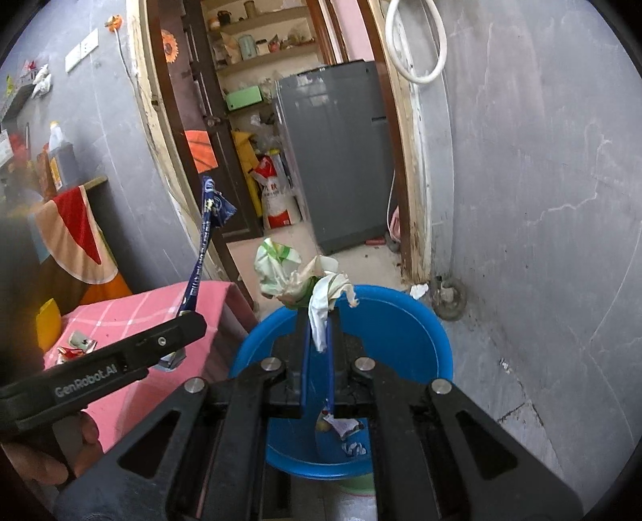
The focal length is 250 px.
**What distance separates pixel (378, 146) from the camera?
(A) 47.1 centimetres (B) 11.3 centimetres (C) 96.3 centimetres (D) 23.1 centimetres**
C

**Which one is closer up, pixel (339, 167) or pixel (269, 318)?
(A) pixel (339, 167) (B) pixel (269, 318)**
B

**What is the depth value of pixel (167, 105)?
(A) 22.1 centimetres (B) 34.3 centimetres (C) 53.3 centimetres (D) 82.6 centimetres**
C

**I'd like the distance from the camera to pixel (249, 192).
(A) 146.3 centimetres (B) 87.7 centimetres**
A

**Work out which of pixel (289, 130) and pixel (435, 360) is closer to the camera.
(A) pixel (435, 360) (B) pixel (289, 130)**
A

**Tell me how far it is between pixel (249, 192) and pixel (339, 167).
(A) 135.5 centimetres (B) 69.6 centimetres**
B

